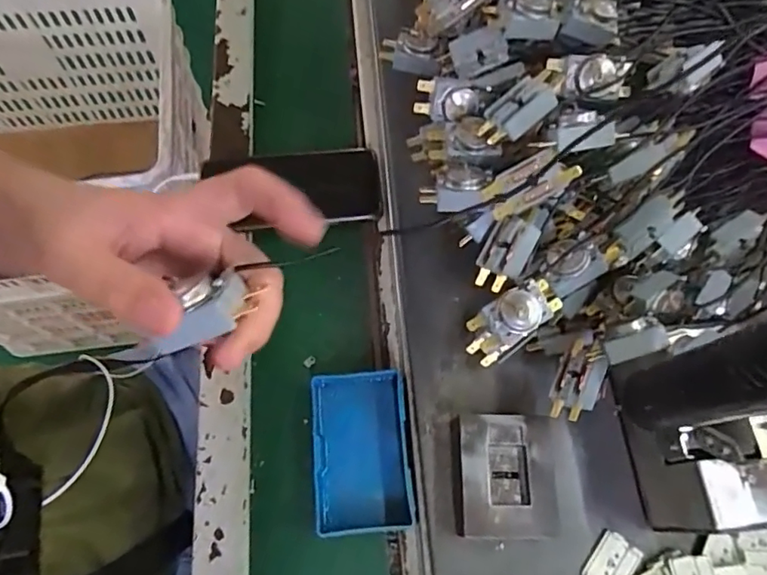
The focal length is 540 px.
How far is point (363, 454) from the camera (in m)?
0.396
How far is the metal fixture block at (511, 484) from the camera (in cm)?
37.9
